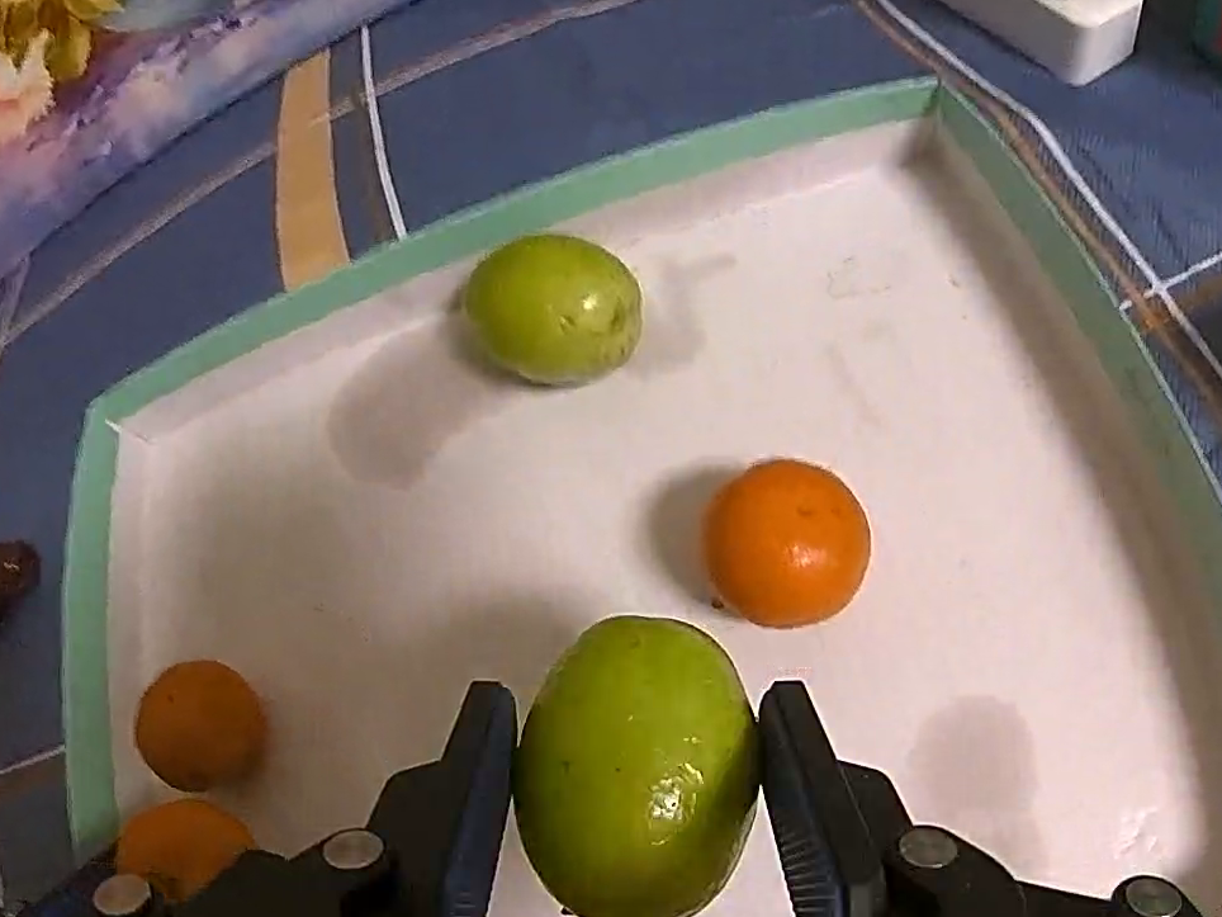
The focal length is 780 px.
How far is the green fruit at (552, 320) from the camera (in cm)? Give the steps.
Physical size ≈ 3.8 cm
Opposite edges: (552, 234), (552, 386)
Apparent size = 386 - 234 = 152 px
Depth = focal length × physical size / apparent size = 780 × 3.8 / 152 = 19.5 cm
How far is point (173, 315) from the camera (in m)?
0.260
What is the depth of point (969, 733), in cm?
15.3
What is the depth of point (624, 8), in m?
0.272
